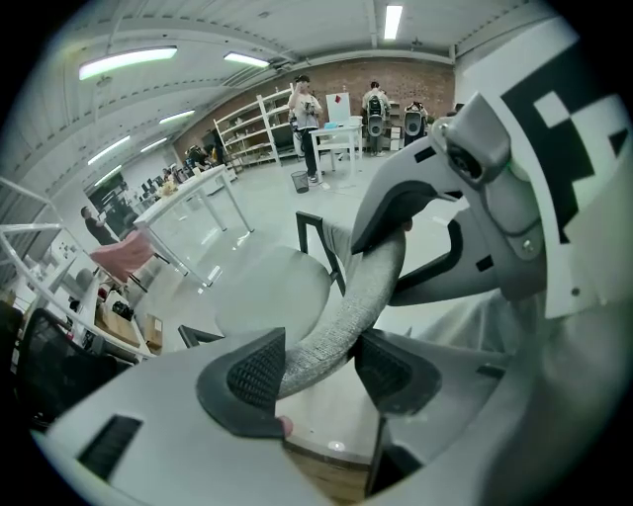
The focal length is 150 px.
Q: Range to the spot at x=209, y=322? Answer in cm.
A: Around 97cm.
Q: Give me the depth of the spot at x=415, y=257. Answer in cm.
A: Around 109cm.
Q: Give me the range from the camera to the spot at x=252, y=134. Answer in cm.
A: Around 373cm.
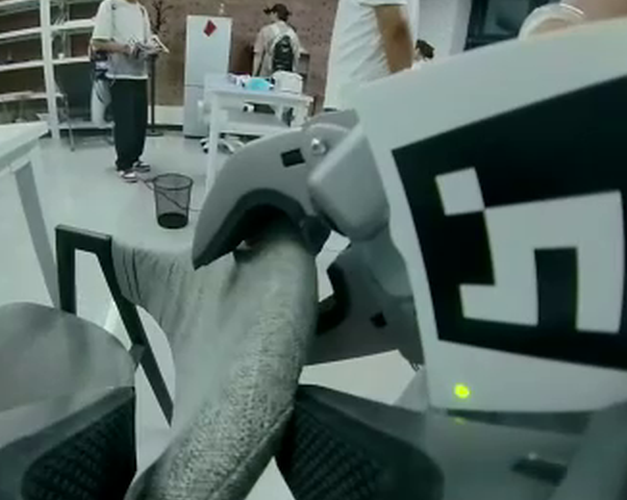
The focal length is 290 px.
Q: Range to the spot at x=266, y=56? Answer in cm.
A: Around 306cm.
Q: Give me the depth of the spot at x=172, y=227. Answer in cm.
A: Around 161cm.
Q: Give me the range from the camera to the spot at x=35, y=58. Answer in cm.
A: Around 217cm.
